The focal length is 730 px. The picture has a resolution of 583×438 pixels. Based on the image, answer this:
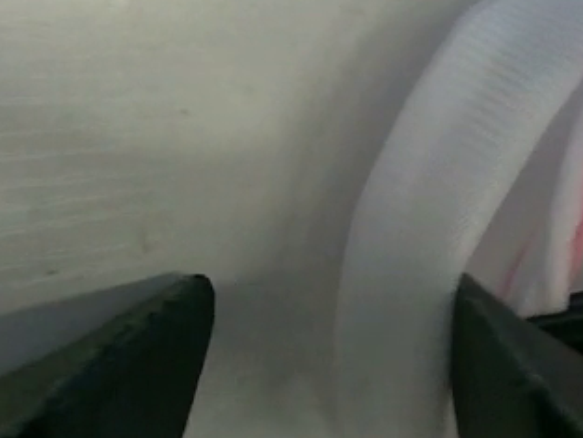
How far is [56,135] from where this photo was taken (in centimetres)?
12.7

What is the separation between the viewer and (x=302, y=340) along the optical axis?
0.571 ft

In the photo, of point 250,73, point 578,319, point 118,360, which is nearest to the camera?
point 118,360

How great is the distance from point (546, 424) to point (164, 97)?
91 millimetres

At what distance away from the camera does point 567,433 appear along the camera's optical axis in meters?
0.074

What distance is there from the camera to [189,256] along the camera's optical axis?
5.88 inches

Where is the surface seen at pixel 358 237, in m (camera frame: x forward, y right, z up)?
(0.158, 0.015, -0.004)

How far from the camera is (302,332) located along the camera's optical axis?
17.4 cm

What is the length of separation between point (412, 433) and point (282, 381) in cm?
3.3

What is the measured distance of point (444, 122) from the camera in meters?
0.148

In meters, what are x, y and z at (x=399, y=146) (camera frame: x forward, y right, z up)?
(0.152, 0.023, 0.015)

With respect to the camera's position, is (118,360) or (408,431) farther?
(408,431)

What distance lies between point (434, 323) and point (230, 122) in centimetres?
5.8

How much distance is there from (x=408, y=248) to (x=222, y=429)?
0.191 ft

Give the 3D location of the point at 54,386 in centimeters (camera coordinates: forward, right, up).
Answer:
(9.4, -2.9, -2.1)

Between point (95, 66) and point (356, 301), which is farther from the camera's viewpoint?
point (356, 301)

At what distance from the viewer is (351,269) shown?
0.160 m

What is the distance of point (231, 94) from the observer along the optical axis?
0.483 feet

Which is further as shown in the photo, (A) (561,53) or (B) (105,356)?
(A) (561,53)

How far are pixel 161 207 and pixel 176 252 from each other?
1.0 centimetres

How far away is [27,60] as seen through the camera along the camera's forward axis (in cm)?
12.1

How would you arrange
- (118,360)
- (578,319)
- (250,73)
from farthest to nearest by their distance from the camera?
(250,73) > (578,319) > (118,360)

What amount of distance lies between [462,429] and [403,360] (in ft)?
0.087
